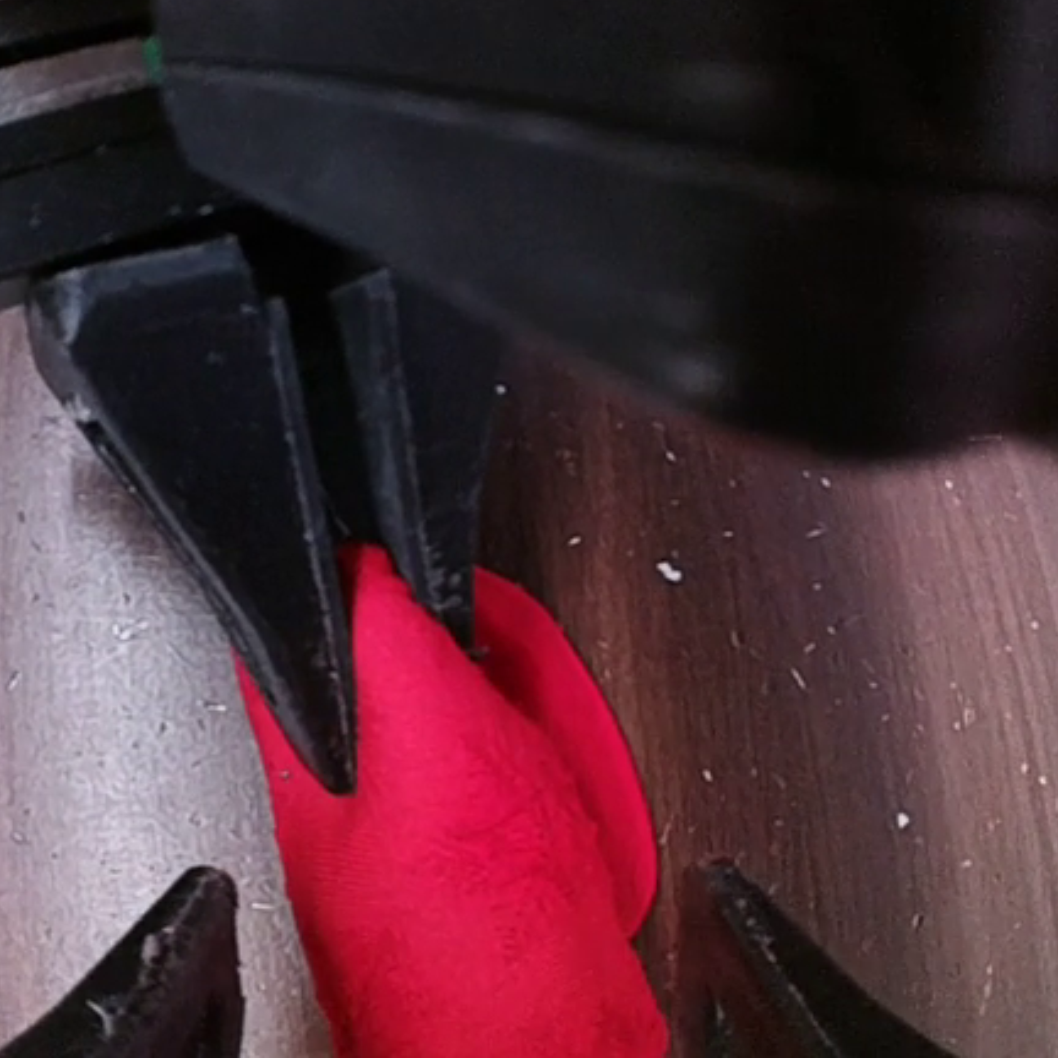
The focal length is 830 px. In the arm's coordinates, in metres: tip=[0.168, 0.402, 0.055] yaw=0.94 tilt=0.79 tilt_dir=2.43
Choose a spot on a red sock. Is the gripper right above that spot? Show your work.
Red sock: at (471, 897)
Spot straight below the gripper: (459, 910)
Error right in the picture ≈ 0.001 m
Error up in the picture ≈ 0.002 m
Picture right, in the arm's axes = (cos(yaw), sin(yaw)) = (cos(0.94), sin(0.94)) = (0.590, 0.808)
Picture up, in the arm's axes = (-sin(yaw), cos(yaw)) = (-0.808, 0.590)
Move = error right × picture right + error up × picture up = 0.001 × (0.590, 0.808) + 0.002 × (-0.808, 0.590) = (-0.001, 0.002) m
Target = tip + move = (0.168, 0.402) + (-0.001, 0.002) = (0.167, 0.404) m
Length of the move = √((-0.001)² + 0.002²) = 0.002 m
Lined up (within 0.02 m)? 0.002 < 0.02, so yes
